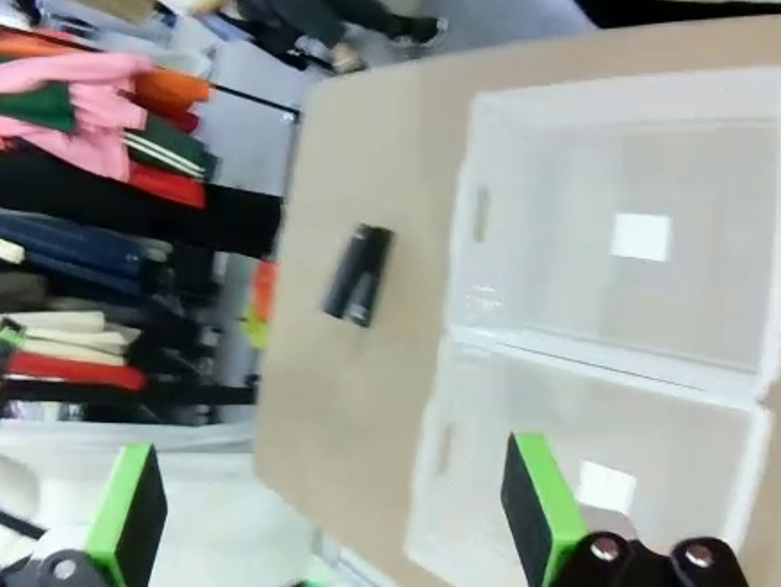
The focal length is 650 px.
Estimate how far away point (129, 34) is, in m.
3.637
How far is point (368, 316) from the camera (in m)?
0.754
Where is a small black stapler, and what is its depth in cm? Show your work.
Location: (352, 293)
Edge pixels: (337, 268), (381, 279)
Size in pixels = sqrt((381 - 337)^2 + (279 - 268)^2) = 45 px
Real size: about 5.5 cm
Depth = focal length * real size / size in pixels = 650 * 5.5 / 45 = 79.4 cm
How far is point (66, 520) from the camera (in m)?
1.582
